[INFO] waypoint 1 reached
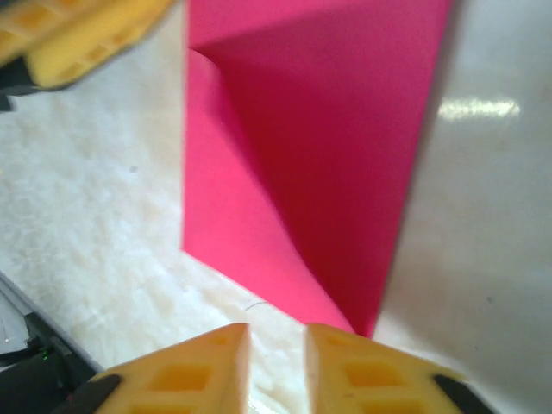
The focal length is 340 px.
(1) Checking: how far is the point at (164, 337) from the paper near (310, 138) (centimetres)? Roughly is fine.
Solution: 15
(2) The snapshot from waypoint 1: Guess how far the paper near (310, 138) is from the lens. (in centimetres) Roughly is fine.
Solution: 10
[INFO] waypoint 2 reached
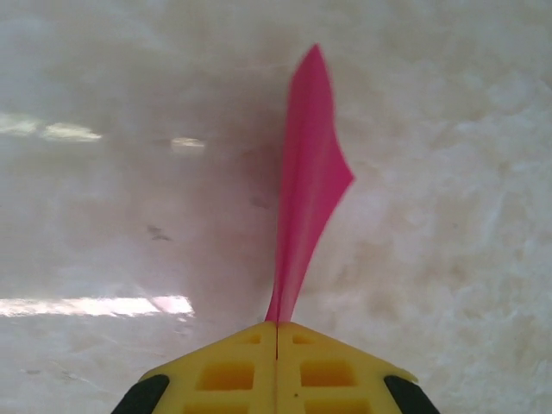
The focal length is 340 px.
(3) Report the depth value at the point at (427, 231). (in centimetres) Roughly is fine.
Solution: 23
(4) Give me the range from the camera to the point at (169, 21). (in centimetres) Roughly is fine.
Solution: 15
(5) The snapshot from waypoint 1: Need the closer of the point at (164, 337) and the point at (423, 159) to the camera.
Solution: point at (423, 159)
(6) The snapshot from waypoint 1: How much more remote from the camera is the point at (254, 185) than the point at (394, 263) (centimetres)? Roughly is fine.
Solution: 3
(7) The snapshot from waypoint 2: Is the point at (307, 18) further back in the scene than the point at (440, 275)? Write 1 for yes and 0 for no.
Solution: 0
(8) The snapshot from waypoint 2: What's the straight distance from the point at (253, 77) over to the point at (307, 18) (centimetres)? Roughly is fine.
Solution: 4
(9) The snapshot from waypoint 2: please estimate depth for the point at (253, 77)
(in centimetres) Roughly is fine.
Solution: 17
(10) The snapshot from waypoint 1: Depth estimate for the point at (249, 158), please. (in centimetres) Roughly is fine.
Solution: 12
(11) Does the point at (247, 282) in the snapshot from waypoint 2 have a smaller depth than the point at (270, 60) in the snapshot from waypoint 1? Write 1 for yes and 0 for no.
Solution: 0
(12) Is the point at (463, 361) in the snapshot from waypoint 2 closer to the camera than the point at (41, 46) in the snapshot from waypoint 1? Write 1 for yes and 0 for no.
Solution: 0
